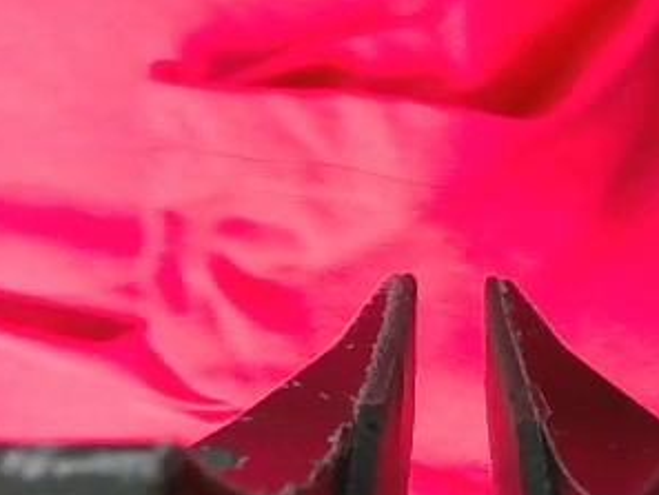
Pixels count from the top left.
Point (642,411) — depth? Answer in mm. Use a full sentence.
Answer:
In camera coordinates, point (642,411) has a depth of 88 mm.
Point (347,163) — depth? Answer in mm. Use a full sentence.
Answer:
In camera coordinates, point (347,163) has a depth of 174 mm.
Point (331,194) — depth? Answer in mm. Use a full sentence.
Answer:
In camera coordinates, point (331,194) has a depth of 180 mm.
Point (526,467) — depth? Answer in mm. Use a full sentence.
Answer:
In camera coordinates, point (526,467) has a depth of 76 mm.
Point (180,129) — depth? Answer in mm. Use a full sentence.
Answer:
In camera coordinates, point (180,129) has a depth of 194 mm.
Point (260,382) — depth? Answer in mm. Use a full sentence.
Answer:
In camera coordinates, point (260,382) has a depth of 209 mm.
